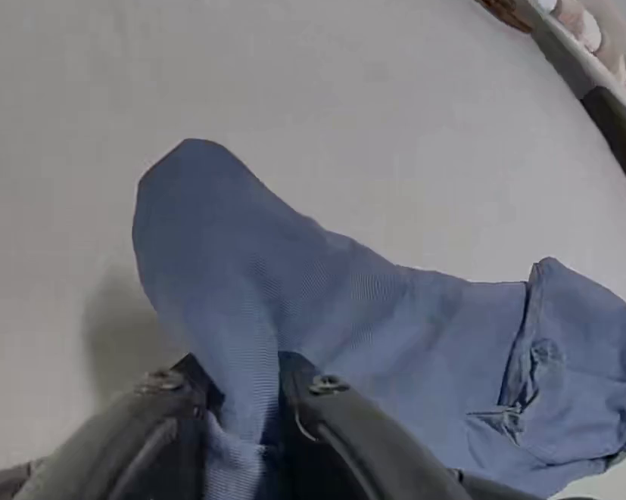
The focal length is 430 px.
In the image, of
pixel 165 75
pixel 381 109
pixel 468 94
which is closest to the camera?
pixel 165 75

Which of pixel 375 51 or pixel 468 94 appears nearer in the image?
pixel 375 51

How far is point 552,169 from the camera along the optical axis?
541mm

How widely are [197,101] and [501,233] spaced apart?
0.282 metres

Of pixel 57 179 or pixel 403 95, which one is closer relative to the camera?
pixel 57 179

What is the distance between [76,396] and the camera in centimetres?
14.6

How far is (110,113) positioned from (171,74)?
2.30 inches

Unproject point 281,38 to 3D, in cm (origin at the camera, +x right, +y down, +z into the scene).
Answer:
(-2.4, -18.2, 34.1)

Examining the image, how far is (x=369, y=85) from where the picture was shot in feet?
1.229

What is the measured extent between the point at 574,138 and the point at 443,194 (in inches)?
22.15

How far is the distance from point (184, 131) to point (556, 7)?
3.068m

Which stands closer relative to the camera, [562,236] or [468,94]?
[562,236]

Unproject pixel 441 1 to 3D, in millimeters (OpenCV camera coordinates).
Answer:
(260, -458, 706)

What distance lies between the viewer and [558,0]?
7.443ft

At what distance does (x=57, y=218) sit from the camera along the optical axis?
6.84 inches

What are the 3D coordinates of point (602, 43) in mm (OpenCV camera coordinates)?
(2296, -1447, 2597)

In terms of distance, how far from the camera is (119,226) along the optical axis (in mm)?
189

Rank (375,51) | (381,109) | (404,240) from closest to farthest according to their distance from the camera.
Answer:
(404,240)
(381,109)
(375,51)

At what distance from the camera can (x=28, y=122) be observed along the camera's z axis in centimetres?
18.4

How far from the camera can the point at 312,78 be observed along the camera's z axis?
332 millimetres

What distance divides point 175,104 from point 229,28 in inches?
4.47

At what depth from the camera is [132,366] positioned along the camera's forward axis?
6.45 inches

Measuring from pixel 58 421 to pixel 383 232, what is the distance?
21.7 centimetres
